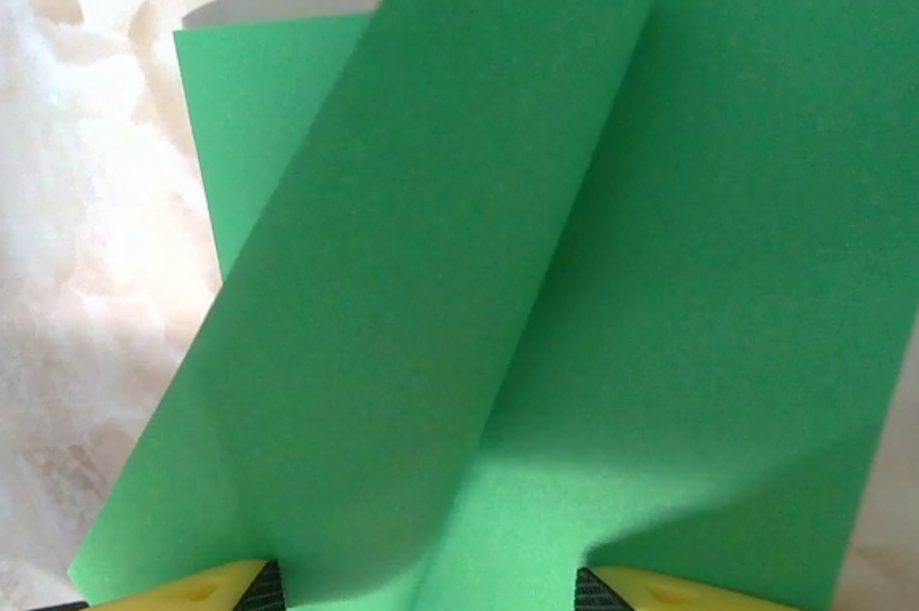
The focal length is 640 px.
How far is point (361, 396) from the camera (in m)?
0.082
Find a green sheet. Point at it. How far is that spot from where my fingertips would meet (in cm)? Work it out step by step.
Where the fingertips would meet: pixel (437, 590), depth ≈ 9.3 cm
Green sheet: pixel (688, 399), depth ≈ 7.2 cm
Forward = object depth - fingertip depth = 7.2 - 9.3 = -2.1 cm
Right of the fingertips ≈ 2.8 cm
Down from the fingertips ≈ -3.0 cm
Straight-line distance = √(forward² + right² + down²) = √((-2.1)² + 2.8² + (-3.0)²) = 4.6 cm
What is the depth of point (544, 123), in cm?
6.4
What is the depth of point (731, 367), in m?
0.068
